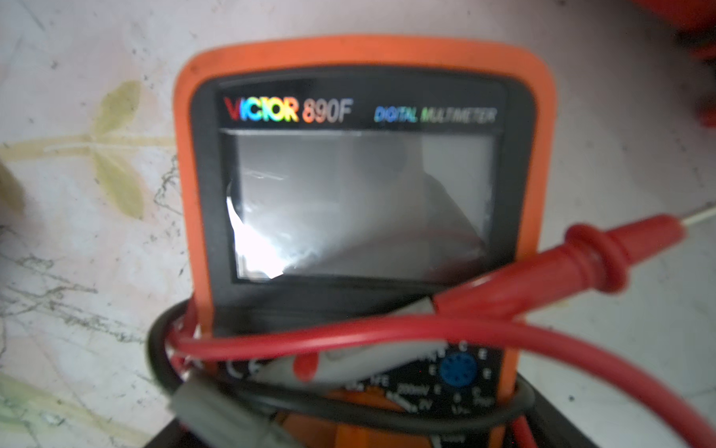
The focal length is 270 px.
Which lies at a shorter distance from the camera: the orange multimeter at (355, 92) or the point at (655, 273)?
the orange multimeter at (355, 92)

distance the point at (655, 273) and the point at (62, 82)
(Unit: centimeters)
around 23.2 cm

Now find how far the point at (115, 63) is from the point at (610, 310). (Unit: centimeters)
around 20.4 cm

Using depth, how far is the point at (134, 246) from the point at (467, 386) in centimeters?
around 12.9 cm

What is the Euclidean distance between the point at (110, 260) and the orange multimeter at (355, 92) in centimeters?
around 12.3 cm

checking depth order, the point at (467, 386) or the point at (134, 246) nearer the camera?
the point at (467, 386)

